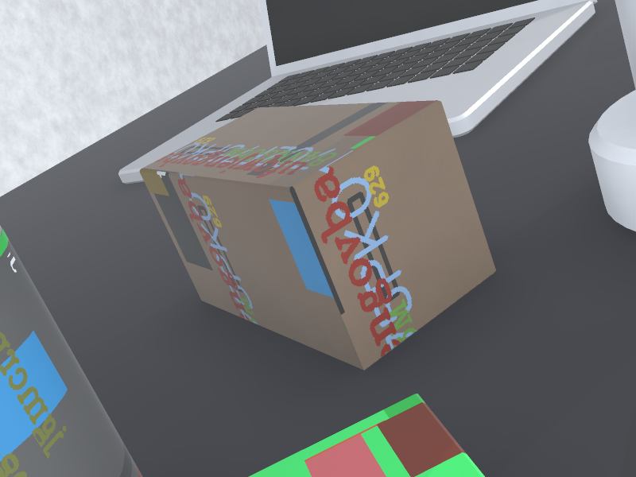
Prompt: Let me know the depth of the point at <164, 37>. (in inches)
Response: about 141.9 inches

Prompt: Measure the straight-line distance from the point at <482, 263> to the laptop at <396, 57>. (in inches)
Response: about 16.2 inches

Prompt: Which is closer: the box at <327, 222>, the laptop at <396, 57>?
Response: the box

Prompt: Compare the depth of the point at <420, 67> and the point at <463, 219>. Which is farther?
Response: the point at <420, 67>

Prompt: For this image, determine the depth of the point at <417, 270>. (in inches)
Response: about 11.2 inches

Prompt: What's the camera-distance offset of the point at <201, 234> beyond the point at <43, 316>, in inches?
Response: about 6.0 inches

Prompt: Compute the depth of the point at <482, 263> in camera coordinates. (in inches)
Response: about 11.8 inches

